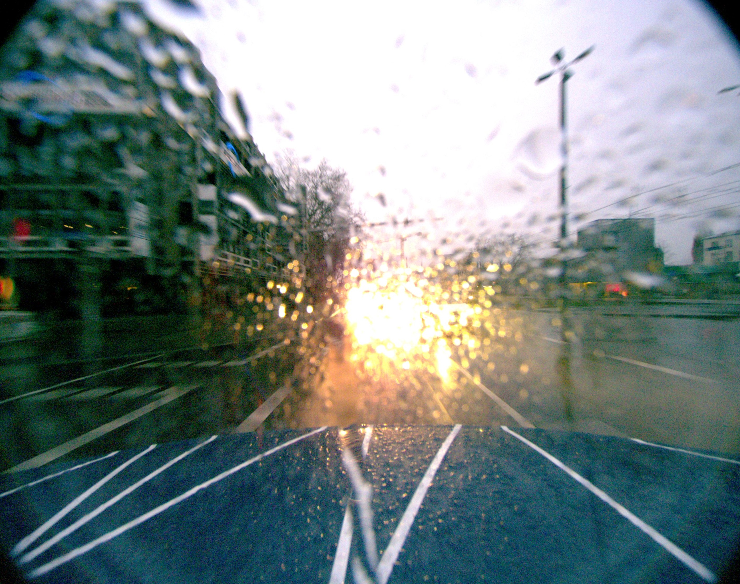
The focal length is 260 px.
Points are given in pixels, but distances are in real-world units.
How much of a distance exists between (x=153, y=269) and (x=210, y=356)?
40.6ft

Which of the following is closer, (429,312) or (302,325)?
(429,312)

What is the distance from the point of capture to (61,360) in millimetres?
7547

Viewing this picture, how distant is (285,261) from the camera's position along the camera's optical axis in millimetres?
42248

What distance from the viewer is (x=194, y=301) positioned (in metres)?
19.8

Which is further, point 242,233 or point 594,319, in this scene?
point 242,233

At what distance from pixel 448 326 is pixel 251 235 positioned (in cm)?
2356

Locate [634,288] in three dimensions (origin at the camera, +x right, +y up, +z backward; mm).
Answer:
(45913, 1198, -45372)

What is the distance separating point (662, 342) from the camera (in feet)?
24.1

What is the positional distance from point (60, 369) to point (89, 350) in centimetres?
100

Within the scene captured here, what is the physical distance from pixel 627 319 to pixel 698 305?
15.3 metres

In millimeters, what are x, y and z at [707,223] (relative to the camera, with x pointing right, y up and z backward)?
(21224, 4515, -16418)

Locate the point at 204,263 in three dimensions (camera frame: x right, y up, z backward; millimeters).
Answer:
(-12887, 2398, -20073)

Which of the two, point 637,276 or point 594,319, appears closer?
point 594,319

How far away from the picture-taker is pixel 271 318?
18.0 metres

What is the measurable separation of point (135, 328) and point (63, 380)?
9036 millimetres

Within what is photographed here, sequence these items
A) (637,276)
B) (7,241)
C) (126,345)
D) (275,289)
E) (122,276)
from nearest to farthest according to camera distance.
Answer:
(126,345) < (7,241) < (122,276) < (275,289) < (637,276)

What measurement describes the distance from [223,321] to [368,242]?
78.9ft

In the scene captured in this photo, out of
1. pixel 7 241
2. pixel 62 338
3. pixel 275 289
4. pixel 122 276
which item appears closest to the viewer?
pixel 62 338

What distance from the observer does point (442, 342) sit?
1131cm

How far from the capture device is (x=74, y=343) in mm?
9690

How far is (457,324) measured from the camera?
11.3 metres

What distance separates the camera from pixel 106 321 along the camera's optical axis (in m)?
16.8
